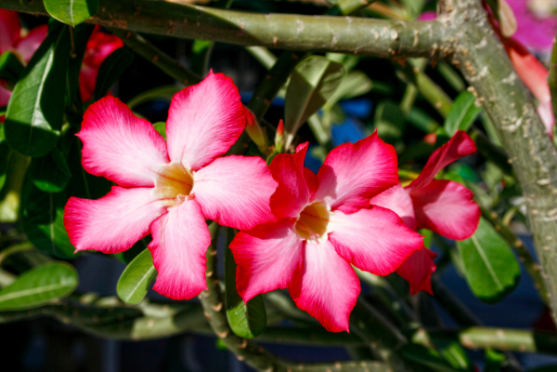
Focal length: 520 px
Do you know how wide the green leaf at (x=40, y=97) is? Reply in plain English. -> The span of the green leaf at (x=40, y=97) from edge to edge is 2.1 cm.
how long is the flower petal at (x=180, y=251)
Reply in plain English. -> The estimate for the length of the flower petal at (x=180, y=251) is 3.2 cm.
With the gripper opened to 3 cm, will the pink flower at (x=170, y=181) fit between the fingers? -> Nope.
